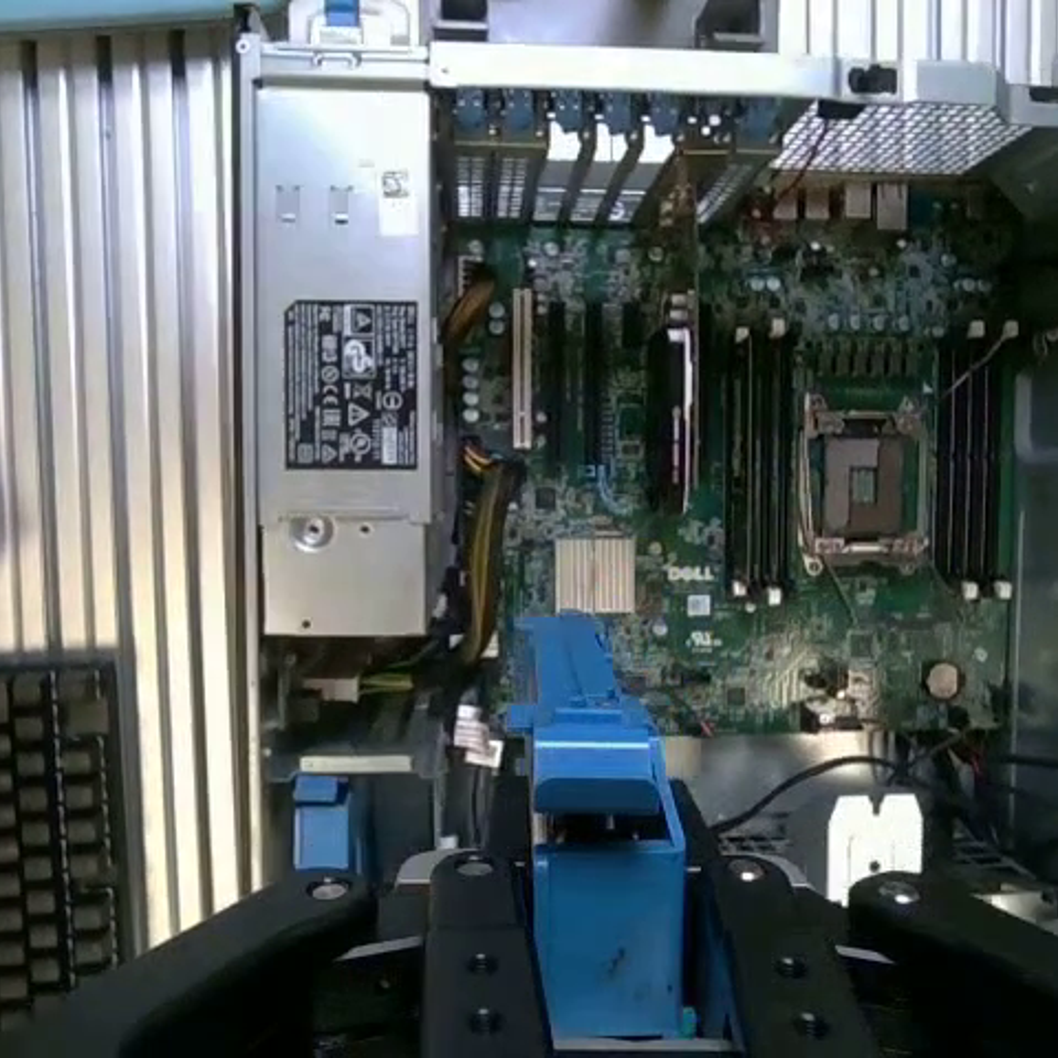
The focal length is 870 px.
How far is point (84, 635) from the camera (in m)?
0.498
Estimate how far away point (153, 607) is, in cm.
50.1
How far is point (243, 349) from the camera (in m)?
0.326
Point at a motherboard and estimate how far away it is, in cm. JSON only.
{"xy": [752, 413], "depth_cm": 47.9}
